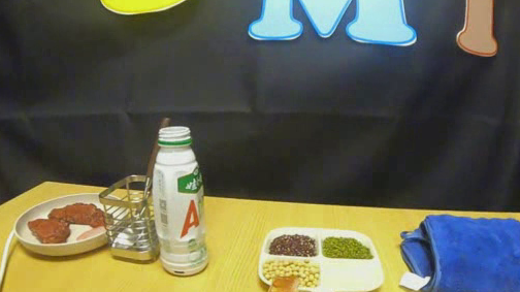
Query: For grasp planning: is the width of the white bottle less than 2 cm?
Options: No | Yes
Result: No
Query: Please state whether the small divided dish at (349, 274) is down or up from the white bottle in the image frame.
Options: down | up
Result: down
Query: Which direction, right or left, would a robot push the small divided dish at (349, 274) to get it to the blue cloth at (477, 259)?
Options: right | left
Result: right
